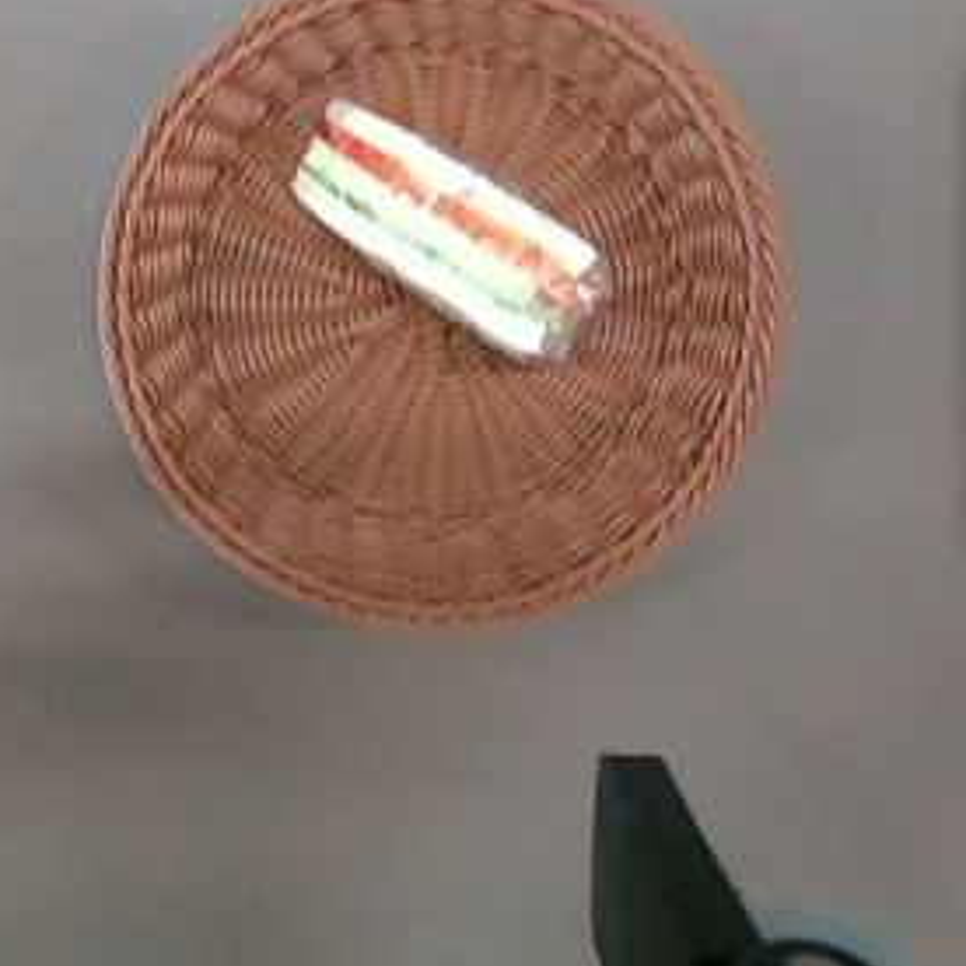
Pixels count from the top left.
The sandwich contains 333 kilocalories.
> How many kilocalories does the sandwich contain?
The sandwich contains 333 kilocalories.
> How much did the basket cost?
I can't tell the basket's price from the photo.
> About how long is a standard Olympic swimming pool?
A standard Olympic swimming pool is 50 metres long.
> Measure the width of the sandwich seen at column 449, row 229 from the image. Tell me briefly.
2.0 inches or so.
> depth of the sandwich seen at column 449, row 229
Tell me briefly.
20.8 inches, roughly.
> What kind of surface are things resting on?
A plain grey surface
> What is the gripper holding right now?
Nothing
